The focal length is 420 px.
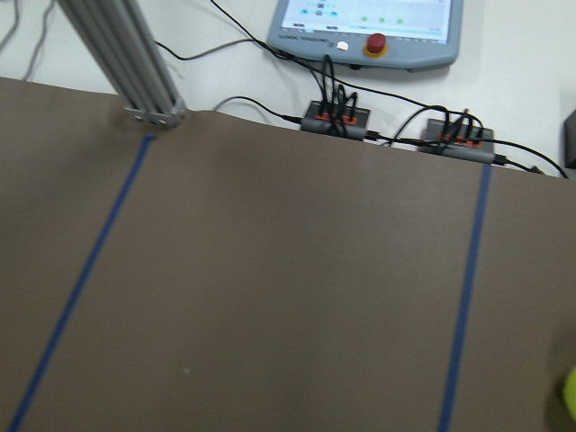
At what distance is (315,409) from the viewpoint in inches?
15.10

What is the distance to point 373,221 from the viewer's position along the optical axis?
44.1 cm

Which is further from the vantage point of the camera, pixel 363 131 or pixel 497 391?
pixel 363 131

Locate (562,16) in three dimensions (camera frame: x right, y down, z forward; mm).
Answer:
(428, -309, 644)

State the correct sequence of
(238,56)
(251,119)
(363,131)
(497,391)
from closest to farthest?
(497,391) → (363,131) → (251,119) → (238,56)

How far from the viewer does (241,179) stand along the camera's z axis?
0.47 m

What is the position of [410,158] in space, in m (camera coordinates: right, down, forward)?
(0.137, -0.062, 0.464)

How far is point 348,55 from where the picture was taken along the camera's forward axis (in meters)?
0.60

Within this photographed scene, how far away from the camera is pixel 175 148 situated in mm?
484

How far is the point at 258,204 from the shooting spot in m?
0.46

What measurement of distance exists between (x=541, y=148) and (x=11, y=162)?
67.5 cm

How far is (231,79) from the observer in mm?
640

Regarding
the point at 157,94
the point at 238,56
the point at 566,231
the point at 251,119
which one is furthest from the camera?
the point at 238,56

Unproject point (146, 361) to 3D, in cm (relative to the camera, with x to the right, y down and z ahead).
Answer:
(-13.9, 14.4, 40.6)

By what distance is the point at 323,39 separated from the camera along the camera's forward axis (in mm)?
619

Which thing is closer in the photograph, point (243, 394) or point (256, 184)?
point (243, 394)

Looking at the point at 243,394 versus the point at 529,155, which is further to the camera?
the point at 529,155

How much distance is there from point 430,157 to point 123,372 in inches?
15.38

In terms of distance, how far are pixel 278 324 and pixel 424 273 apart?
15.6 cm

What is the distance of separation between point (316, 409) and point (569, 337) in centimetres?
24.9

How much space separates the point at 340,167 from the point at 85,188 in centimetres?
29.0

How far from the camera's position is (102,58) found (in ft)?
1.39

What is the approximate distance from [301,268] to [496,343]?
199mm
